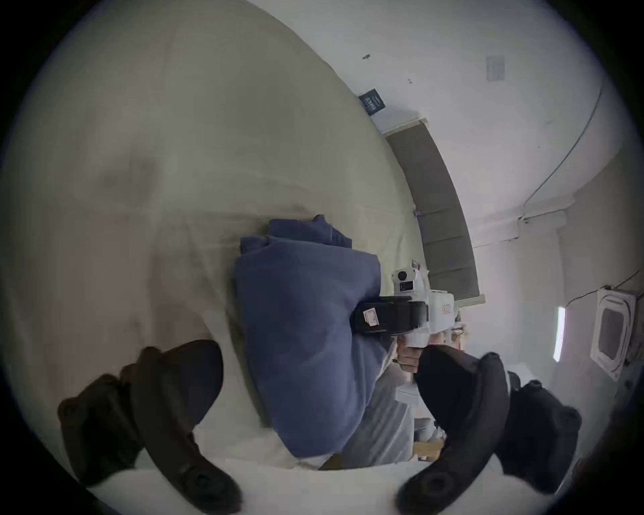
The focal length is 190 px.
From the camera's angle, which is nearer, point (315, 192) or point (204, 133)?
point (204, 133)

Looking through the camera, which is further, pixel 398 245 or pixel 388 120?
pixel 388 120

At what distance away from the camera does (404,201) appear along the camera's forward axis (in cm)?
78.2

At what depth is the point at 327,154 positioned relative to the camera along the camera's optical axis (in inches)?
11.01

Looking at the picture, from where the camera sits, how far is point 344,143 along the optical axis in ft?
1.189

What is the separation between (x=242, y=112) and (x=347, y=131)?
13.62 inches

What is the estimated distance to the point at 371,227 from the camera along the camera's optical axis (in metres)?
0.373

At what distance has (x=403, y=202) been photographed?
75.4 centimetres

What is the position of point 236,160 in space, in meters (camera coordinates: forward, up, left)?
(0.135, 0.082, 0.072)

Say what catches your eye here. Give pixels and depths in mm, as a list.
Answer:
- grey panel (443, 217): 870 mm

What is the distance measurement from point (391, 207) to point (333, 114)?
1.103 feet

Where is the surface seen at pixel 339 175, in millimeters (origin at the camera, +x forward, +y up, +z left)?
(297, 137, -29)

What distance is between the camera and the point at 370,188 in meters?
0.431

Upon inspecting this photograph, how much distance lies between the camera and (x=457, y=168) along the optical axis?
1.554 m

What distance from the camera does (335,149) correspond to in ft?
1.023

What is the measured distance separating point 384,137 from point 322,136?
107.8cm

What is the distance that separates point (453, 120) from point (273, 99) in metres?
1.517

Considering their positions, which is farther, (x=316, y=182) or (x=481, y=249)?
(x=481, y=249)
